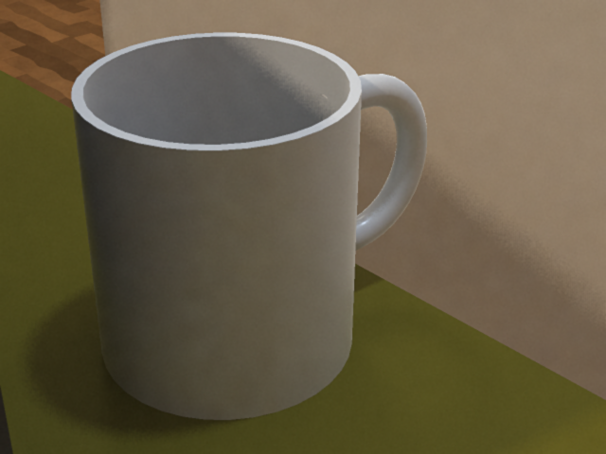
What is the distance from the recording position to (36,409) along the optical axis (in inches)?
11.51

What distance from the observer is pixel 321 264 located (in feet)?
0.91

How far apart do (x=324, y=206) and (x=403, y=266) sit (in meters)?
0.42

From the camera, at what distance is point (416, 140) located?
1.068 feet

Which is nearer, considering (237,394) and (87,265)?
(237,394)

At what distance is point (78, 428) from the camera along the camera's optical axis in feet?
0.94

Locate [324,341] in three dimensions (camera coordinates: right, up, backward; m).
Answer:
(0.006, -0.032, -0.292)

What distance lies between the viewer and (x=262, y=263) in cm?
26.4

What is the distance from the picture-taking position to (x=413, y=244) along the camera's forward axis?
2.195ft

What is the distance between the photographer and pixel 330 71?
0.967ft

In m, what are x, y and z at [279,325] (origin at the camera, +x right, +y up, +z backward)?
(-0.006, -0.026, -0.277)

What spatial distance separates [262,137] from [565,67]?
26.4cm

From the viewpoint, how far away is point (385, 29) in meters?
0.62

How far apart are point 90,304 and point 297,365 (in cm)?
8.4

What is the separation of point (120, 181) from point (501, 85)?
355mm

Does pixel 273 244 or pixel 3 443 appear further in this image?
pixel 273 244

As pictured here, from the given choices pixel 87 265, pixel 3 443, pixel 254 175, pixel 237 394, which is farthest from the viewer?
pixel 87 265

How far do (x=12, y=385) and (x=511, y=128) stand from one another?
13.96 inches

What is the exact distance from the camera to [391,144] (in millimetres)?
650

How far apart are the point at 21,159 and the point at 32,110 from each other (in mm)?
47

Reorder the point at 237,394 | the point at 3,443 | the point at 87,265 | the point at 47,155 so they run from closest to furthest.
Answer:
the point at 3,443
the point at 237,394
the point at 87,265
the point at 47,155

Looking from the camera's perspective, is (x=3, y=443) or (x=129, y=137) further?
(x=129, y=137)

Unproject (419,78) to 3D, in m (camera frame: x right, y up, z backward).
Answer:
(0.069, 0.087, -0.612)
